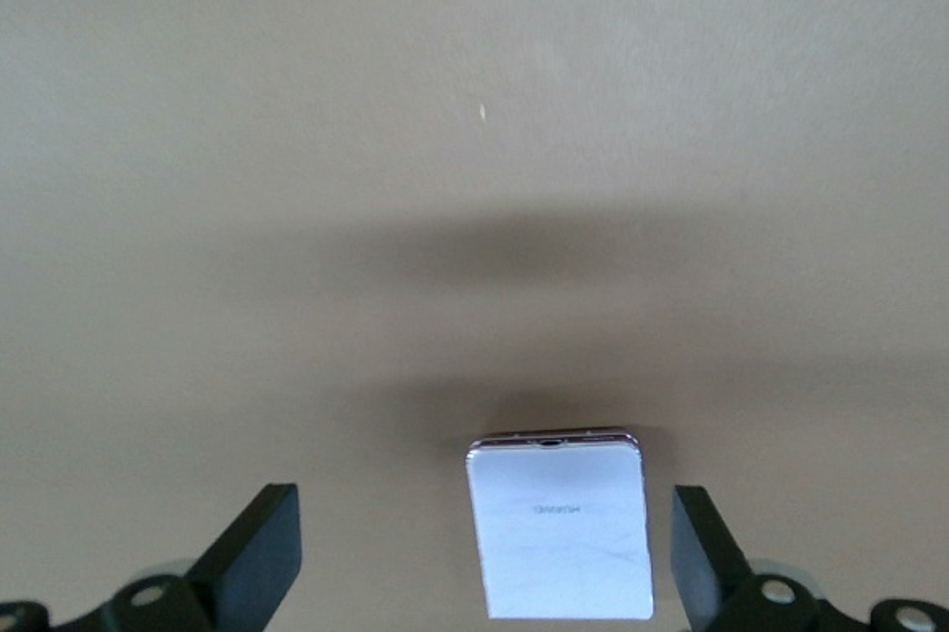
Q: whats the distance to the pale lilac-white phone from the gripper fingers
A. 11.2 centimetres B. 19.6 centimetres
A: A
